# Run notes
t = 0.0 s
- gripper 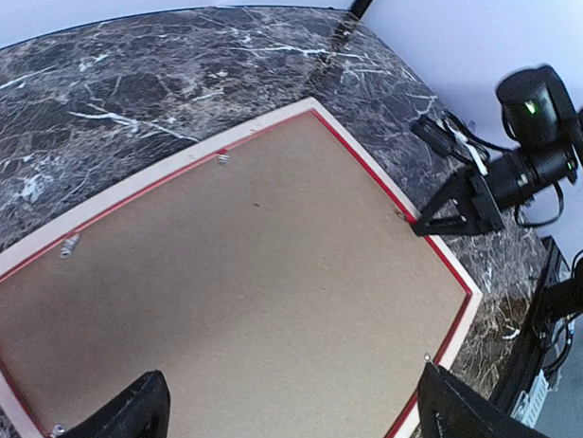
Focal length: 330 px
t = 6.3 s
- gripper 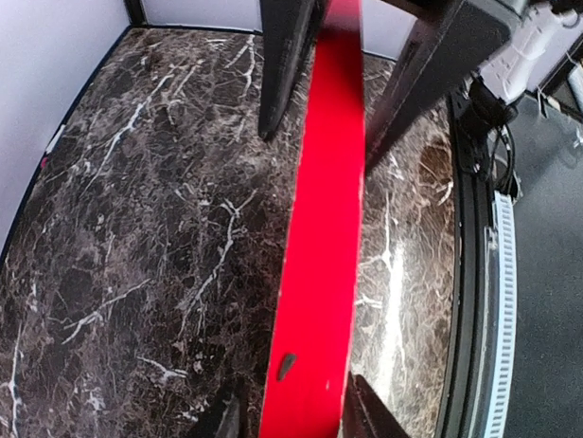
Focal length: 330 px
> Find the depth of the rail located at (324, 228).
92 millimetres
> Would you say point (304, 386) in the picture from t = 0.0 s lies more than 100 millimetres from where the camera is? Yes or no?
yes
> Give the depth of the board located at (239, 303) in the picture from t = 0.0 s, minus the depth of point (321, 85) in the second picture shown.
145 millimetres
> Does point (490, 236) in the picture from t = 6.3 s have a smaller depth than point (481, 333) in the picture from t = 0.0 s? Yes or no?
no
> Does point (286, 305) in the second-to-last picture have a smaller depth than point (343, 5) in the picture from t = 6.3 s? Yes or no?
no
